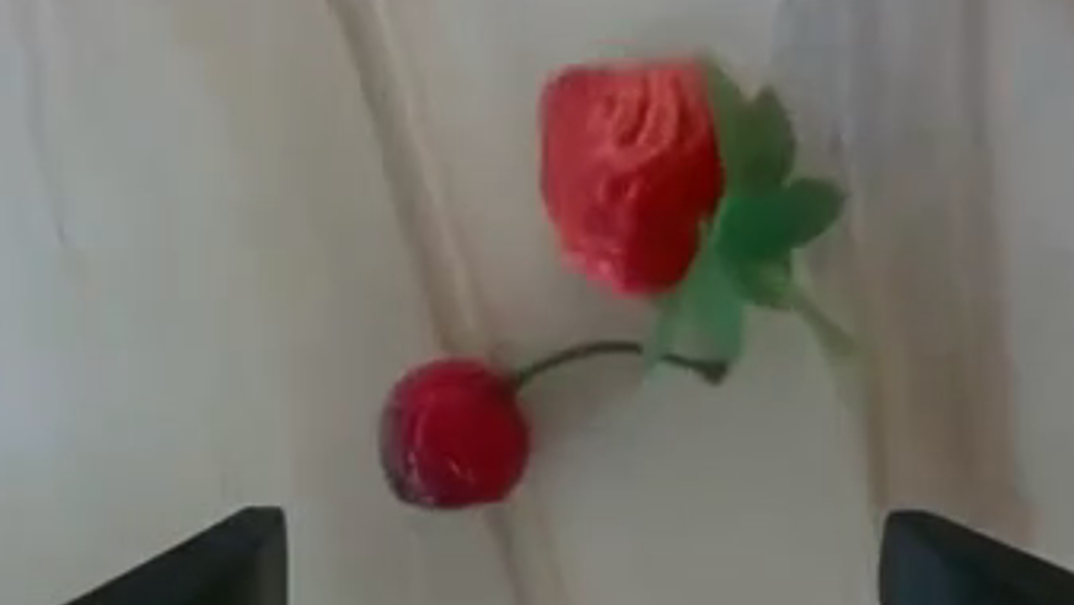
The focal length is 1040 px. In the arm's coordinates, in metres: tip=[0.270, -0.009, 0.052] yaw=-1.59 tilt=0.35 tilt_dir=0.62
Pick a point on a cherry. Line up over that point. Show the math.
Cherry: at (457, 437)
Spot straight below the gripper: (631, 476)
Offset right in the picture ≈ -0.023 m
Offset up in the picture ≈ 0.008 m
Picture right, in the arm's axes = (cos(yaw), sin(yaw)) = (cos(-1.59), sin(-1.59)) = (-0.019, -1.000)
Picture up, in the arm's axes = (-sin(yaw), cos(yaw)) = (1.000, -0.019)
Move = offset right × picture right + offset up × picture up = -0.023 × (-0.019, -1.000) + 0.008 × (1.000, -0.019) = (0.008, 0.023) m
Goal = tip + move = (0.270, -0.009) + (0.008, 0.023) = (0.278, 0.014) m
Distance to move = √(0.008² + 0.023²) = 0.024 m
Lined up already (within 0.02 m)? 0.024 ≥ 0.02, so no
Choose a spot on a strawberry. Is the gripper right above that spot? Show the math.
Strawberry: at (651, 173)
Spot straight below the gripper: (631, 476)
Offset right in the picture ≈ 0.004 m
Offset up in the picture ≈ 0.042 m
Picture right, in the arm's axes = (cos(yaw), sin(yaw)) = (cos(-1.59), sin(-1.59)) = (-0.019, -1.000)
Picture up, in the arm's axes = (-sin(yaw), cos(yaw)) = (1.000, -0.019)
Move = offset right × picture right + offset up × picture up = 0.004 × (-0.019, -1.000) + 0.042 × (1.000, -0.019) = (0.042, -0.005) m
Goal = tip + move = (0.270, -0.009) + (0.042, -0.005) = (0.312, -0.014) m
Distance to move = √(0.042² + (-0.005)²) = 0.042 m
Lined up (within 0.02 m)? 0.042 ≥ 0.02, so no
